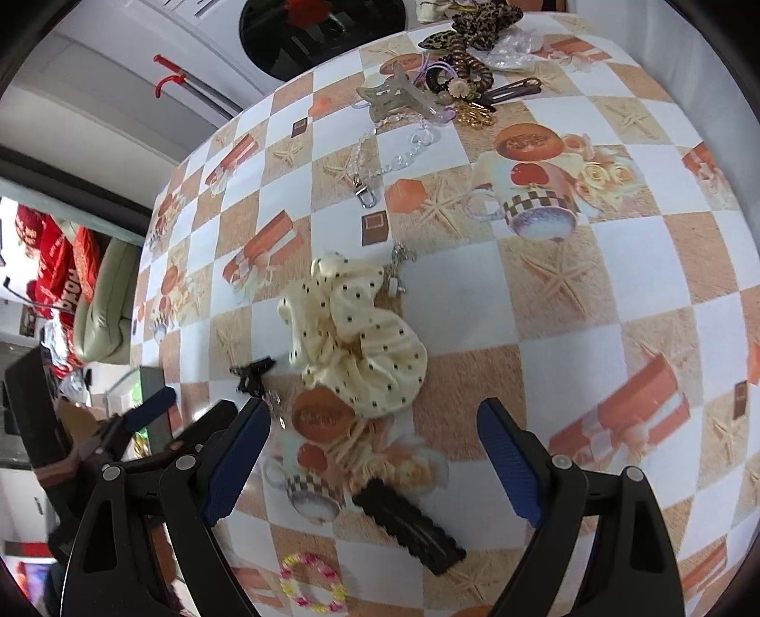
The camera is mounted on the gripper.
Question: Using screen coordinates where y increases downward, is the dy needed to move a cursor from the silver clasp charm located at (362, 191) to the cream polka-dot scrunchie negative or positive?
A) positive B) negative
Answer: A

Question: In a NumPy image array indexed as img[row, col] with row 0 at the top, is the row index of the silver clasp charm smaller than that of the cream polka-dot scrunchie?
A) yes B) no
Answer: A

